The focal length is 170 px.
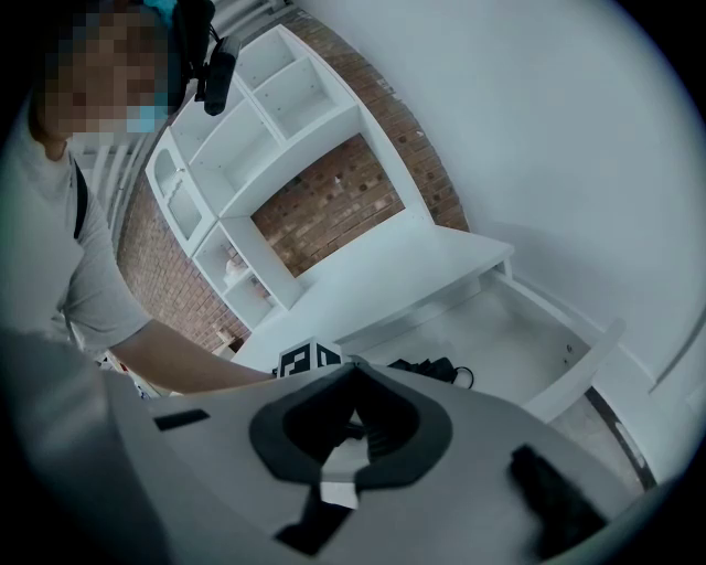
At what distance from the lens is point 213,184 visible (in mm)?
599

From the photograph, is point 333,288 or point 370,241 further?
point 370,241

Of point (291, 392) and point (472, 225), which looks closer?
point (291, 392)

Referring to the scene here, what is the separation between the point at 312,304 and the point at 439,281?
460mm

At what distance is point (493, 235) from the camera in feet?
2.181

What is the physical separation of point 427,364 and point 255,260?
29.51 inches

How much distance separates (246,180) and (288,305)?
2.294 feet

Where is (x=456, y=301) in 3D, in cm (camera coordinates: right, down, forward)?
(24.9, 5.5, 37.0)

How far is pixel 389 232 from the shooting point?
0.766 m

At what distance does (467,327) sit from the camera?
308mm

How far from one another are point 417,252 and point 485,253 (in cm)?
20.1

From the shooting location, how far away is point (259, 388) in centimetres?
6.4

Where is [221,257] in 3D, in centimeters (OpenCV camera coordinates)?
(-75.6, -12.4, 80.0)

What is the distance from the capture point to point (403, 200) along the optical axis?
717 mm

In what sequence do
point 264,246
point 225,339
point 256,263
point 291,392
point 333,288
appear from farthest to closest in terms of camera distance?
point 225,339 > point 264,246 > point 256,263 > point 333,288 > point 291,392

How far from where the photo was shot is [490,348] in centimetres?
24.0

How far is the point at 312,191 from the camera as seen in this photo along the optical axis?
81.9cm
